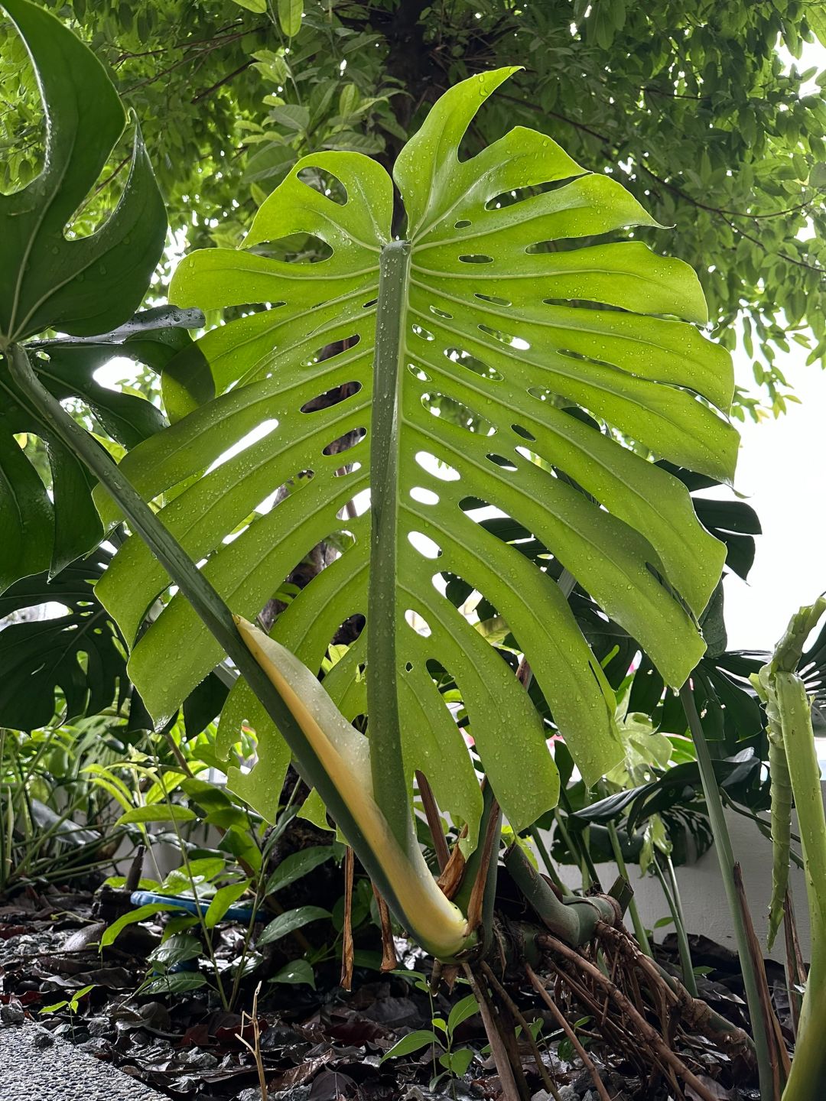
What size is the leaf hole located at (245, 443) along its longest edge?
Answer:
7.2 centimetres
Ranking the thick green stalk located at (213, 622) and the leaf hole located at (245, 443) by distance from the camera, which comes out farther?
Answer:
the leaf hole
